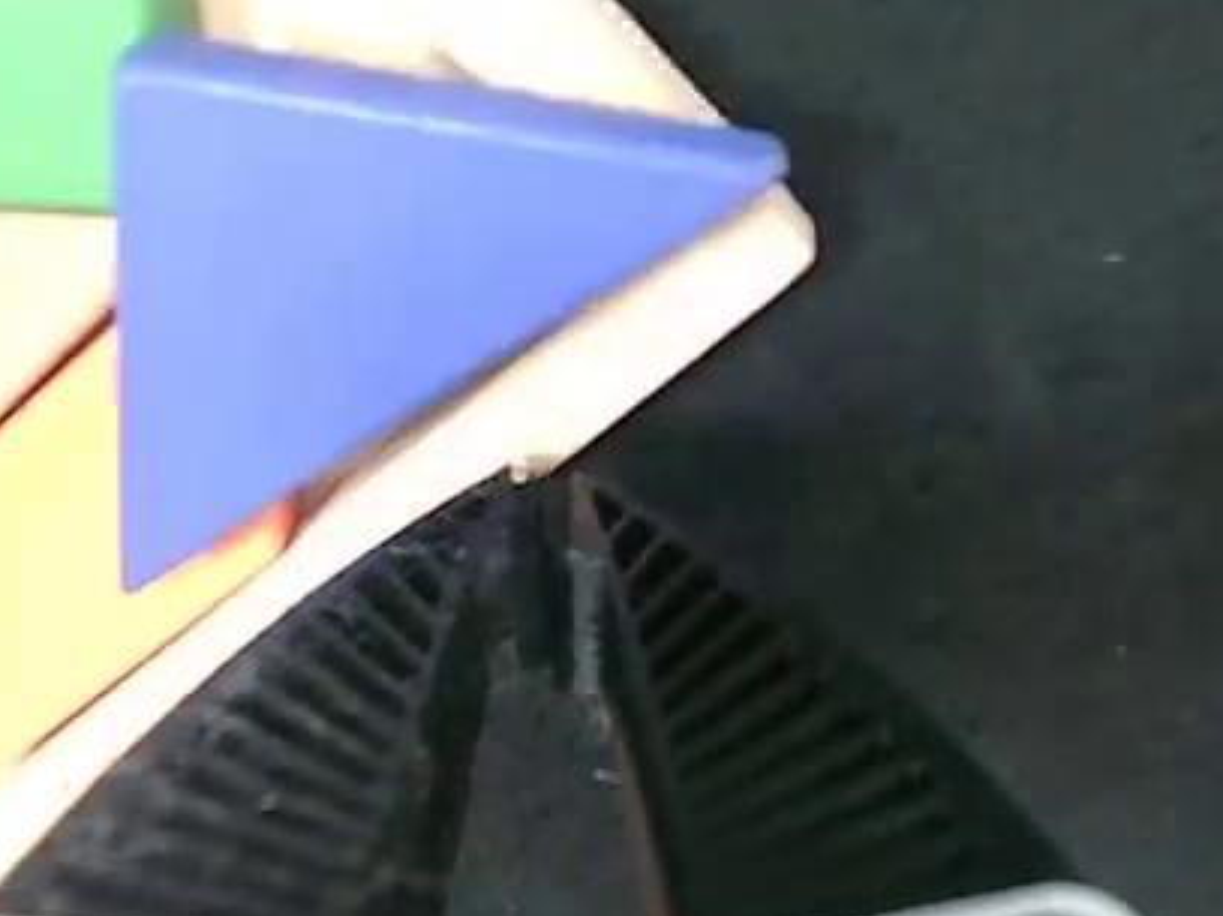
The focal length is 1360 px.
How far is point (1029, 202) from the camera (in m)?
0.118
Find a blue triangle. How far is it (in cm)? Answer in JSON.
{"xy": [350, 238], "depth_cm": 11.0}
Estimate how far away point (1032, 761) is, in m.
0.147
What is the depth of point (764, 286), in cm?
11.7
